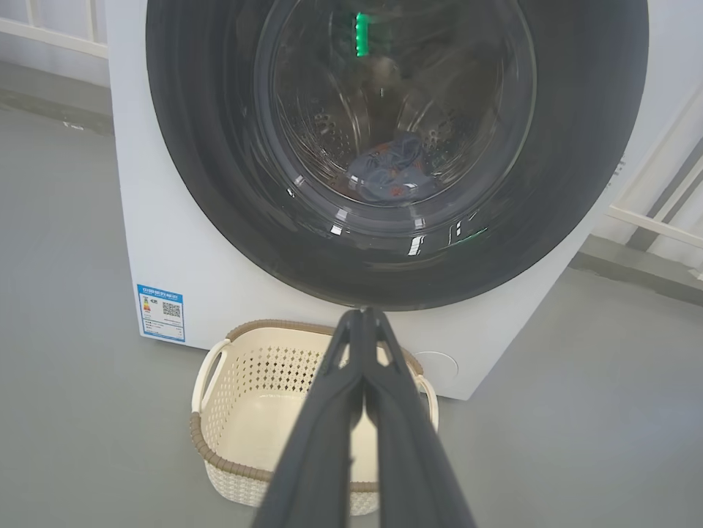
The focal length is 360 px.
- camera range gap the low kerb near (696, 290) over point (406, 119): 79.8 cm
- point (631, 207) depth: 125.0 cm
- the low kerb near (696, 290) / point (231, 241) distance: 164.7 cm
